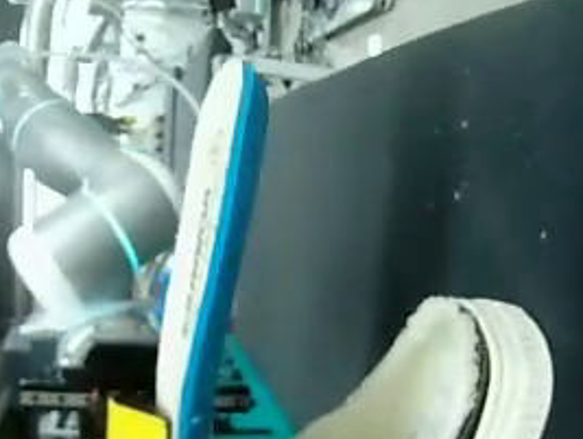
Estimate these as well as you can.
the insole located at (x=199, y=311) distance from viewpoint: 11.7 cm.
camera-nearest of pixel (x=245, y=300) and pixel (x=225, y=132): Pixel (x=225, y=132).
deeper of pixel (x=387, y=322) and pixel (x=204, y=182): Pixel (x=387, y=322).
